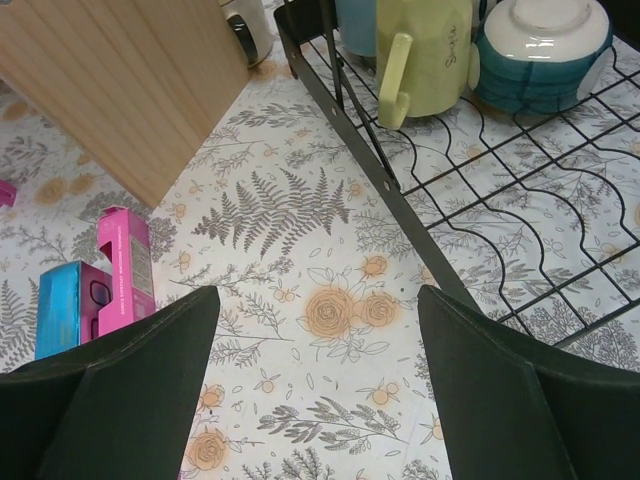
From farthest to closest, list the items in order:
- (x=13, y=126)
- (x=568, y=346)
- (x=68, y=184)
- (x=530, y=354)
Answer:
(x=13, y=126)
(x=68, y=184)
(x=568, y=346)
(x=530, y=354)

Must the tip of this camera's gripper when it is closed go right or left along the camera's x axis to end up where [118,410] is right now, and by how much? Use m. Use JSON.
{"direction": "left", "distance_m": 0.038}

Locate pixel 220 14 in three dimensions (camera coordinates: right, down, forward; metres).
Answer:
(-0.102, -0.234, 0.397)

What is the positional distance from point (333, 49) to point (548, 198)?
219 mm

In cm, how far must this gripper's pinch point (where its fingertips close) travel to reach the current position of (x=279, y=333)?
19.3

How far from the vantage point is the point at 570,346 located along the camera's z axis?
284mm

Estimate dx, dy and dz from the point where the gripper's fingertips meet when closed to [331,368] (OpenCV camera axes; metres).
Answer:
(0.010, 0.079, 0.161)

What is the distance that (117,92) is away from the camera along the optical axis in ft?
1.082

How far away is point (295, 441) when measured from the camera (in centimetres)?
29.2

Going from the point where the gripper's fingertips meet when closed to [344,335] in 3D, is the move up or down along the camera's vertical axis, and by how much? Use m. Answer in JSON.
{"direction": "down", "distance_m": 0.055}

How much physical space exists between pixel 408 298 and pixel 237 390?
0.517 feet

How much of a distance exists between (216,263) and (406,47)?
0.809ft

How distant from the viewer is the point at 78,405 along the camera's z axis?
64mm

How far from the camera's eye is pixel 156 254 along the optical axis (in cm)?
38.9

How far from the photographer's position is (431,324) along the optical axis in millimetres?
131

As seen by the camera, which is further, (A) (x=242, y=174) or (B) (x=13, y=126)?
(B) (x=13, y=126)

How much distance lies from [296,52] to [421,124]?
14.3cm

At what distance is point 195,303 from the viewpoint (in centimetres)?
12.2

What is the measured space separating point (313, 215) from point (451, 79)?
170mm

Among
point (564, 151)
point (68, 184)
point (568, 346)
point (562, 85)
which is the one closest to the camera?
point (568, 346)

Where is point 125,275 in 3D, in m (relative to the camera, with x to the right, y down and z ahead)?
(-0.169, 0.027, 0.339)

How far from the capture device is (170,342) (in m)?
0.102

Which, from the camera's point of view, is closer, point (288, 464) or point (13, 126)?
point (288, 464)

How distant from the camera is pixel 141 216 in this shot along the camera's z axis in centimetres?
41.3

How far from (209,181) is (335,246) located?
16.0 cm

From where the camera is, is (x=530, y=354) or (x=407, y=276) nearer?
(x=530, y=354)

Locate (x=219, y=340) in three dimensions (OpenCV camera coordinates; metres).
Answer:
(-0.087, 0.083, 0.337)
